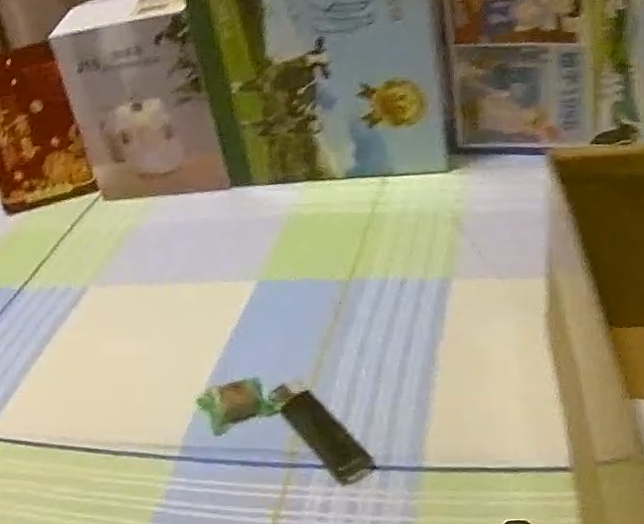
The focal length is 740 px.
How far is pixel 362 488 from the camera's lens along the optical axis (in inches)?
15.55

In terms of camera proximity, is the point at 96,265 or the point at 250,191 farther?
the point at 250,191

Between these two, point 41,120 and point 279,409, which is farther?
point 41,120

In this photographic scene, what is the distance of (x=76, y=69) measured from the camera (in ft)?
2.135

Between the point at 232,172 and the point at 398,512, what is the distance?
0.407 m

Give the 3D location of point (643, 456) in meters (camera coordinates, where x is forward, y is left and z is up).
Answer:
(0.218, -0.104, -0.059)

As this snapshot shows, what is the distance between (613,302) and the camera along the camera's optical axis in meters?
0.454

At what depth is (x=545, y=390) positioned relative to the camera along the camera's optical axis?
435mm

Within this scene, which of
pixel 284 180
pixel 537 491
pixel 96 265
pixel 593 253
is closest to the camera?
pixel 537 491

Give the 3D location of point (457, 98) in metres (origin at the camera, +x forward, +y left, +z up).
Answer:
(0.669, -0.126, 0.151)

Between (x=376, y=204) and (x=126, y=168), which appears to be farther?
(x=126, y=168)

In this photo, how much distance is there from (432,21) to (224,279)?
0.275 meters

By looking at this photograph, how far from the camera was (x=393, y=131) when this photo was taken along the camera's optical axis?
0.657 metres

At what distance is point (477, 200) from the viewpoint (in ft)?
2.060

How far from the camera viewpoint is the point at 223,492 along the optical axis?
406 mm

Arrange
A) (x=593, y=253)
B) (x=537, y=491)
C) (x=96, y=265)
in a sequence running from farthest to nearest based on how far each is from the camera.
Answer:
(x=96, y=265)
(x=593, y=253)
(x=537, y=491)

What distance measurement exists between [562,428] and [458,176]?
1.017 ft

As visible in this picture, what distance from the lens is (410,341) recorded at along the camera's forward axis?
493mm

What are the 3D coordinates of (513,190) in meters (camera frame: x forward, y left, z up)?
(0.634, -0.167, 0.064)

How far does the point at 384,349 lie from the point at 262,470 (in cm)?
12.1

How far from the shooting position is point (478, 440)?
411 millimetres

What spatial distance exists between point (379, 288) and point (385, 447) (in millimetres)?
153

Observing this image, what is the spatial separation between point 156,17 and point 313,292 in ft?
0.921
